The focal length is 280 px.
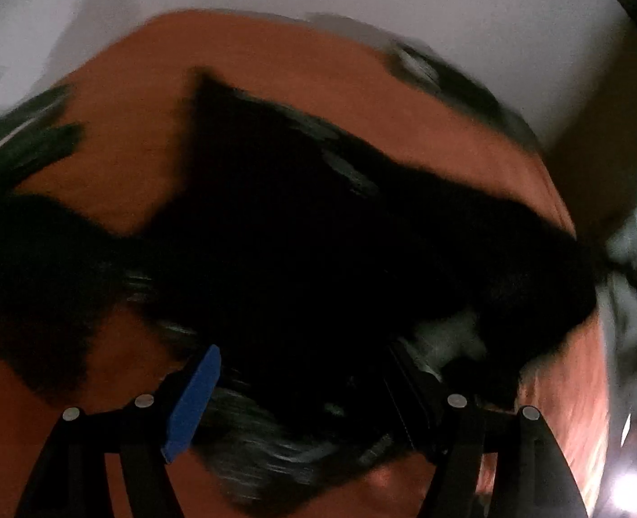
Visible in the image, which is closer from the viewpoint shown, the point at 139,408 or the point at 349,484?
the point at 139,408

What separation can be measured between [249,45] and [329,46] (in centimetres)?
23.2

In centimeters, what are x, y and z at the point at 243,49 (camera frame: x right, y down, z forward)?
(-16.1, -48.1, 48.5)

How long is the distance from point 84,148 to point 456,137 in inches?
26.14

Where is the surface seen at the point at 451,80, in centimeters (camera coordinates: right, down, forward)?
(39.2, -51.8, 61.4)

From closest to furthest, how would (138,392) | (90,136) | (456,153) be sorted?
(138,392) → (90,136) → (456,153)

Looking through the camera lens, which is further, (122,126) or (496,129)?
(496,129)

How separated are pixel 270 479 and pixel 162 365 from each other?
0.121 m

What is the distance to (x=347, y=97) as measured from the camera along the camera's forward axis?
451 millimetres

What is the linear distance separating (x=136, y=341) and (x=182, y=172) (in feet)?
0.609

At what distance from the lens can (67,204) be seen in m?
0.210

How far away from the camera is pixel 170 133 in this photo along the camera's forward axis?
0.980 feet

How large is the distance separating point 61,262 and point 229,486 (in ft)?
0.780

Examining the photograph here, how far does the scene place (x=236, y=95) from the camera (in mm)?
372

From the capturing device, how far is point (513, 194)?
0.466 m

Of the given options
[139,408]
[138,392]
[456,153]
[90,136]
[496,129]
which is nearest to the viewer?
[139,408]

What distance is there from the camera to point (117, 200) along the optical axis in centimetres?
23.1

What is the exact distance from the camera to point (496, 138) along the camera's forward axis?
591 millimetres

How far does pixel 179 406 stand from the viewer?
0.220 feet

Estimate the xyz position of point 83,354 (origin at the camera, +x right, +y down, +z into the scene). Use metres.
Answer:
(-0.189, 0.076, 0.154)

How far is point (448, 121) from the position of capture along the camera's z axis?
0.529 m

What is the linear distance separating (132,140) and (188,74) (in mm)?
218
